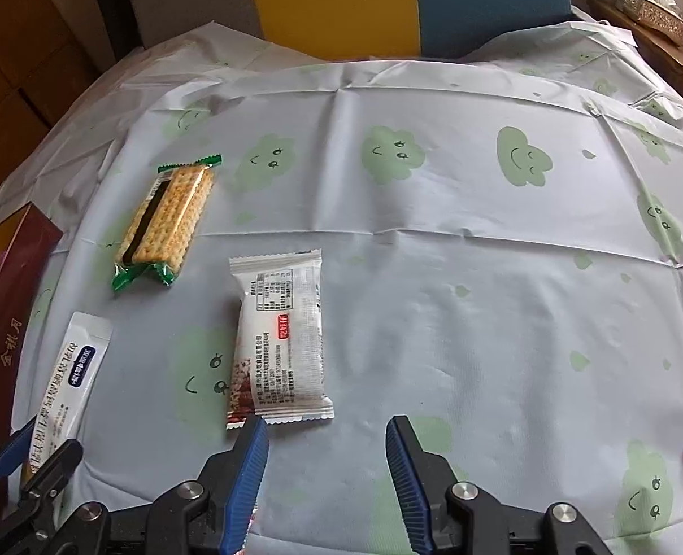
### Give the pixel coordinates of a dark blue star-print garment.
Not found.

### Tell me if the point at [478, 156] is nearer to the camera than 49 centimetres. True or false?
True.

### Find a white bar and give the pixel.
[281, 333]

